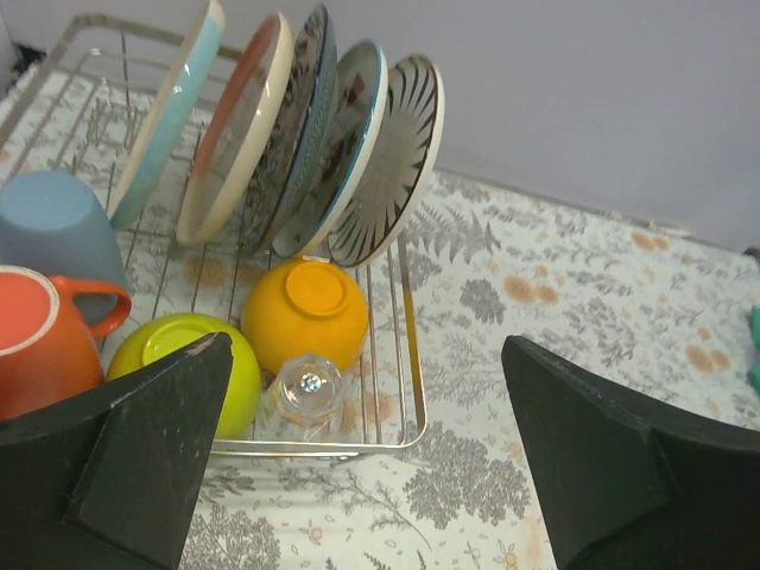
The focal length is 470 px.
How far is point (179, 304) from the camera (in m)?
0.416
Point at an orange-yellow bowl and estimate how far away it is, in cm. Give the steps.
Position in the image: (304, 308)
Opposite edges: (241, 317), (367, 313)
Apparent size = sqrt((367 - 241)^2 + (317 - 313)^2) = 126 px
Actual size ≈ 10.3 cm
Depth = focal length * actual size / apparent size = 470 * 10.3 / 126 = 38.4 cm
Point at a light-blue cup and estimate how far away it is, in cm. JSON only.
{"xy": [56, 232], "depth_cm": 27.6}
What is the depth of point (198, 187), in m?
0.415
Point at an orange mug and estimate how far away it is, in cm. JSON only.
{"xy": [49, 350], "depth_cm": 24.7}
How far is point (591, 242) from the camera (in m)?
0.669
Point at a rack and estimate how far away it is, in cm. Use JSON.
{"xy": [75, 118], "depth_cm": 50.4}
